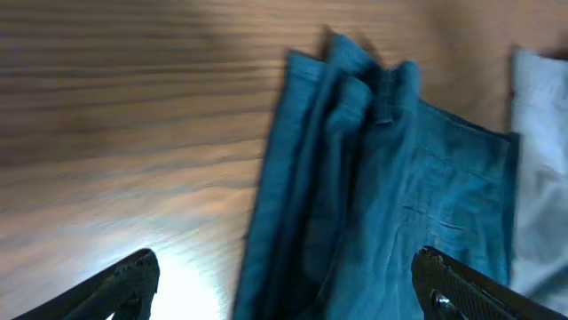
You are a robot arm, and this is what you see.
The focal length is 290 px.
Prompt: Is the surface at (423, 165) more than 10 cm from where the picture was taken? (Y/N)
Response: Y

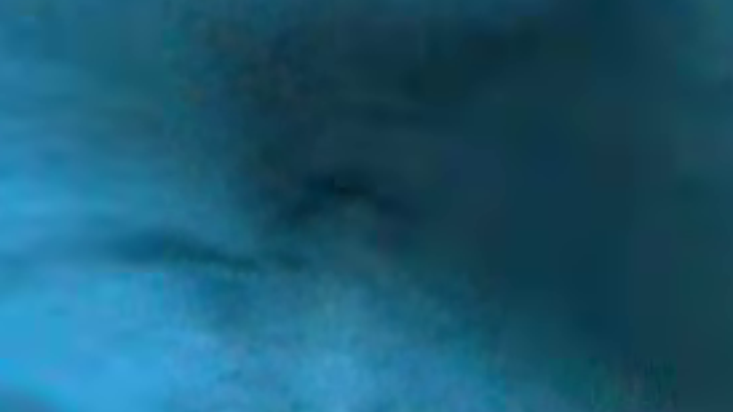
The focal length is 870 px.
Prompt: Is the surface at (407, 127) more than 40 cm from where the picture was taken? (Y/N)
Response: N

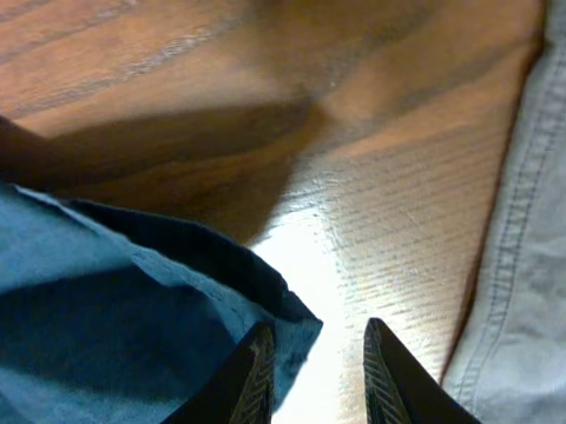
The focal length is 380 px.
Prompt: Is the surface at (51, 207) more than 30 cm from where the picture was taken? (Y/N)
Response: N

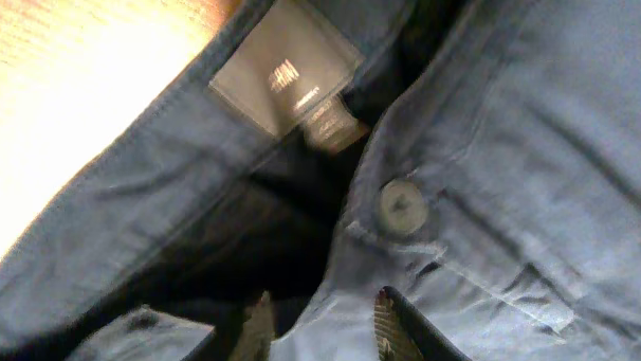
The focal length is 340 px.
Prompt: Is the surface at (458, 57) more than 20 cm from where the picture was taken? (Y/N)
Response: N

